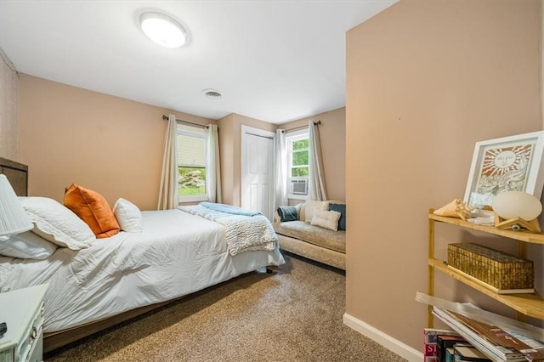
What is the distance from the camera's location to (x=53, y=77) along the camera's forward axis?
7.90 feet

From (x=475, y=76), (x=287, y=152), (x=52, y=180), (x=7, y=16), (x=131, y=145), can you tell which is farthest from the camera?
(x=287, y=152)

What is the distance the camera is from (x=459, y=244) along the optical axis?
1.06 metres

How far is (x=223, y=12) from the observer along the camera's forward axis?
4.81 ft

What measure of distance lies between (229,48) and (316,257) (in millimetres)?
2621

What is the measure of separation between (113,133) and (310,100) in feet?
9.95

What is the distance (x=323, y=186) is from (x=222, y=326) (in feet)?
8.60

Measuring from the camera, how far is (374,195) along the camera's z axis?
4.78 feet

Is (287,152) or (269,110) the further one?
(287,152)

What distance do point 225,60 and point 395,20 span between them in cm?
152

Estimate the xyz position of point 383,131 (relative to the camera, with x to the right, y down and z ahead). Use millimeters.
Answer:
(806, -359, 1413)

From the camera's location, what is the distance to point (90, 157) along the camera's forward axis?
2.75m

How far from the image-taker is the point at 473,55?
1078 millimetres

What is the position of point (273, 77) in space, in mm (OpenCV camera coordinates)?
(16, -1263, 2396)

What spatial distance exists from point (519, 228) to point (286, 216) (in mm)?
2770

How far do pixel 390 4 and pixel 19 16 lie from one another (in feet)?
9.09

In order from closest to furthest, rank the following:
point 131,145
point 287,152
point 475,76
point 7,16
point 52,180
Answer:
point 475,76 < point 7,16 < point 52,180 < point 131,145 < point 287,152

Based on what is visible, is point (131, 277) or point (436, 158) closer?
point (436, 158)

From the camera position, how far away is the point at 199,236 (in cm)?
189

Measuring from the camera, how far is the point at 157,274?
1626 millimetres

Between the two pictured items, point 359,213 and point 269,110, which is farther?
point 269,110

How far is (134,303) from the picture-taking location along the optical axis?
1.52m

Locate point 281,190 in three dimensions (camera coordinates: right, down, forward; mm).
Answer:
(211, 211, 4230)
